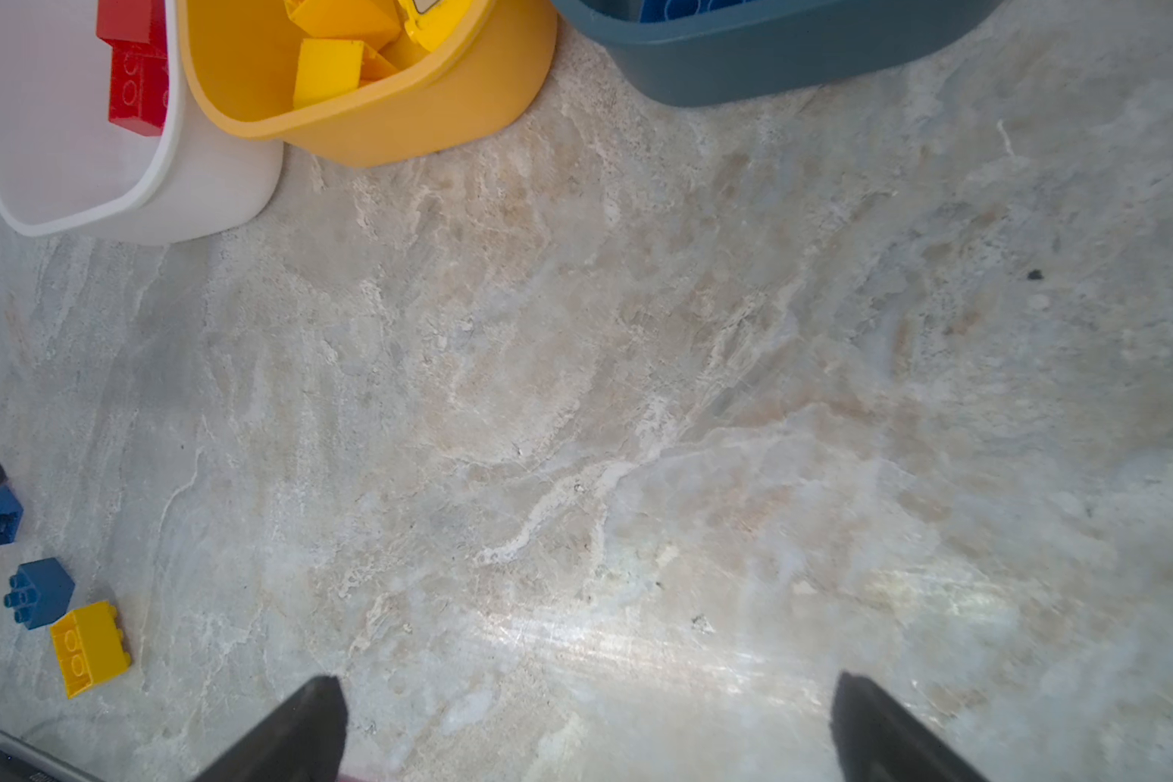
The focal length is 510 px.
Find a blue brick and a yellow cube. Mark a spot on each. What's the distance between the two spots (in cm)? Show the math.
Blue brick: at (39, 595), depth ≈ 35.8 cm
Yellow cube: at (94, 658), depth ≈ 33.1 cm
Difference across the image ≈ 7.1 cm
Depth difference = 35.8 - 33.1 = 2.7 cm
Total distance = √(difference across the image² + depth difference²) = √(7.1² + 2.7²) = 7.6 cm
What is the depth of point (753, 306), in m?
0.202
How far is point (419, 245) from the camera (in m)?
0.258
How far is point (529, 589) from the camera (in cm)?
23.9
